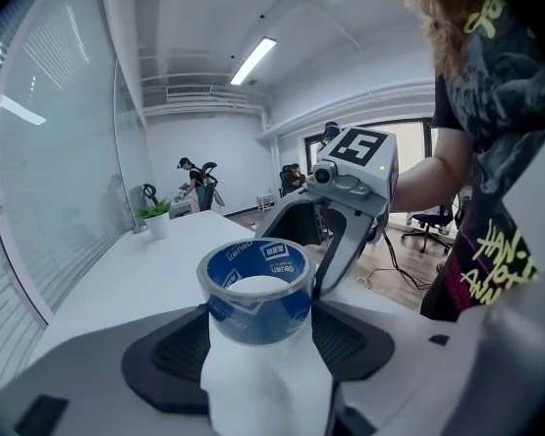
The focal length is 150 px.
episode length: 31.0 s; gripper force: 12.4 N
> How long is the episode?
31.0 s
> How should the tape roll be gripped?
Close the jaws gently on opposite sides of the roll so it isn't squashed or dropped.
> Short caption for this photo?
Gripper at a roll of tape
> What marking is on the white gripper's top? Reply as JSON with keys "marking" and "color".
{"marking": "square fiducial tag", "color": "black and white"}
> What distance is the spot at (189, 136) from the camera at? A rough figure will do.
Approx. 9 ft
> How far does the camera sit from the spot at (217, 187)? A rough figure will do.
Approx. 11 ft
